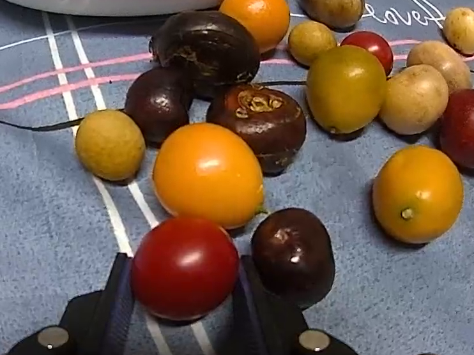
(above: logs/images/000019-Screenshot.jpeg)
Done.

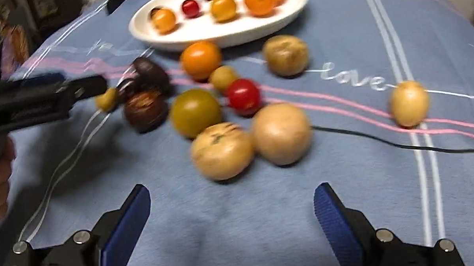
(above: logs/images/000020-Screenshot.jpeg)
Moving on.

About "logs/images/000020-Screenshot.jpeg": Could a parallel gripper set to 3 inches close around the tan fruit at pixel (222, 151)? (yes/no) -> Yes.
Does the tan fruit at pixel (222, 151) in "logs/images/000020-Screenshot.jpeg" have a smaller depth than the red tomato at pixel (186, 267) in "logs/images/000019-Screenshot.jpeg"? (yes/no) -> No.
